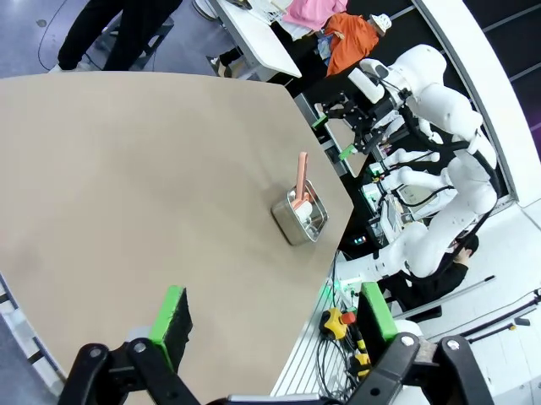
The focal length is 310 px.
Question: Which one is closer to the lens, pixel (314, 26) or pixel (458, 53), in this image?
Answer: pixel (314, 26)

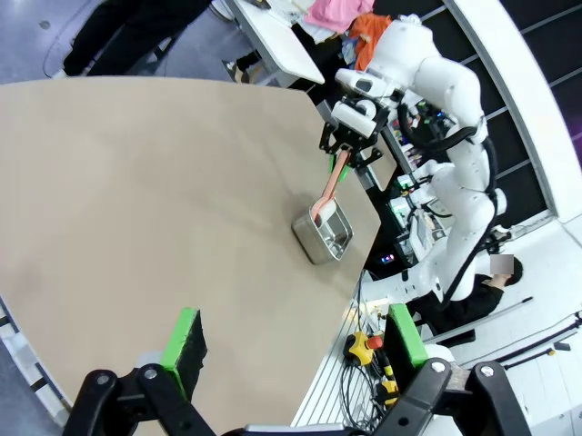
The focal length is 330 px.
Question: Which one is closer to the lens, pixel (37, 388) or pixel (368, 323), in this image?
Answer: pixel (37, 388)

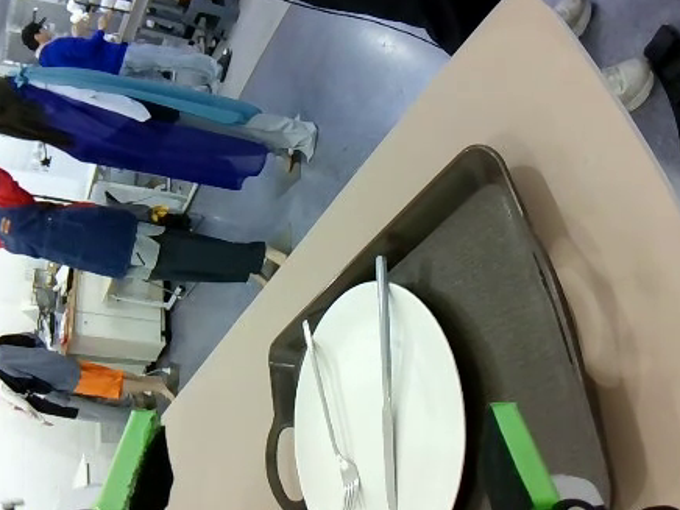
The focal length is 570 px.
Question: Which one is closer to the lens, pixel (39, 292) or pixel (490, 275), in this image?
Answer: pixel (490, 275)

